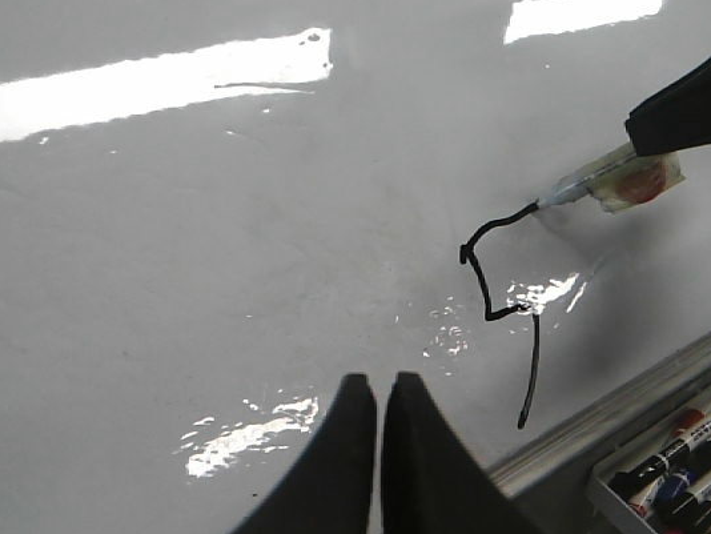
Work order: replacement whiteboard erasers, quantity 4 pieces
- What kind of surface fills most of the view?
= It is a smooth, glossy, pale grey board that reflects bright lights.
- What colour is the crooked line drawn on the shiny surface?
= Black
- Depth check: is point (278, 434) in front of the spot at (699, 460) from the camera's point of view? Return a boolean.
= true
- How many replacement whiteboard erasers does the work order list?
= The work order lists 4 pieces.
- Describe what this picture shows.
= A close view of a glossy whiteboard-like surface with a crooked line on it, a pen-like object near the line's upper end, dark gripper parts at the edges, and several markers in a holder at the lower right.
